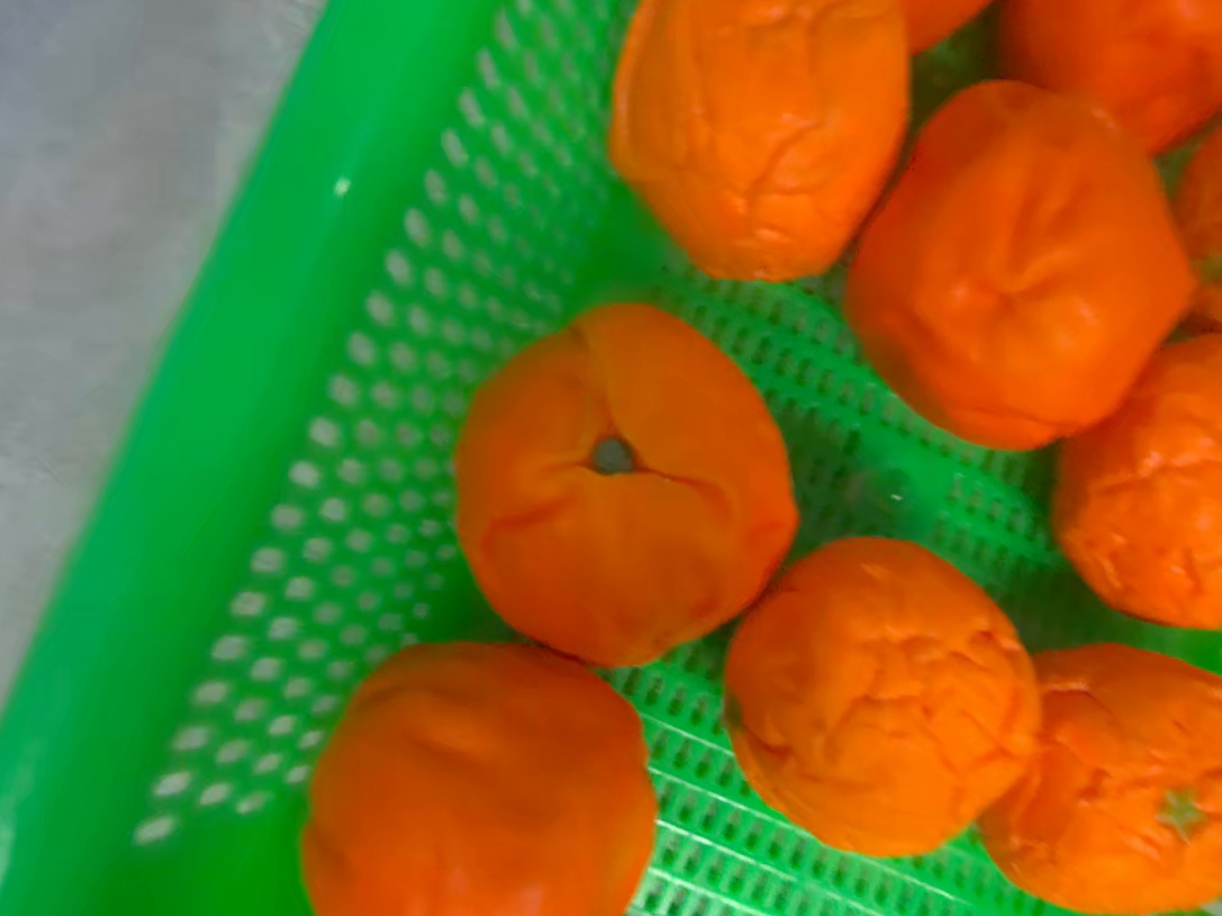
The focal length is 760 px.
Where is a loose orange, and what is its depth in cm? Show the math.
Pixel: (474, 822)
Endpoints: (322, 754), (637, 890)
Size in pixels = √((637 − 322)² + (890 − 754)²) = 343 px
Real size ≈ 6.5 cm
Depth = focal length × real size ÷ size in pixels = 760 × 6.5 ÷ 343 = 14.4 cm
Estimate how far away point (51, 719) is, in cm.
10.4
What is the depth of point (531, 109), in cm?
14.9
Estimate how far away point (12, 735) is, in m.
0.10
